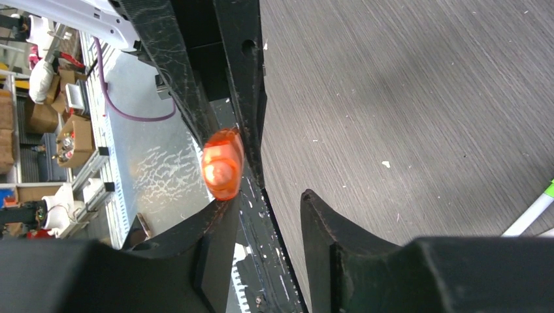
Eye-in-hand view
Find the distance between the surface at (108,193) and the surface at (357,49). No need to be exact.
30 inches
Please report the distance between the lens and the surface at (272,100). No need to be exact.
18 inches
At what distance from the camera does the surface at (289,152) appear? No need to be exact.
17 inches
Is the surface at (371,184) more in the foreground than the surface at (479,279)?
no
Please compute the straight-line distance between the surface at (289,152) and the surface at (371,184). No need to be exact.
5 inches
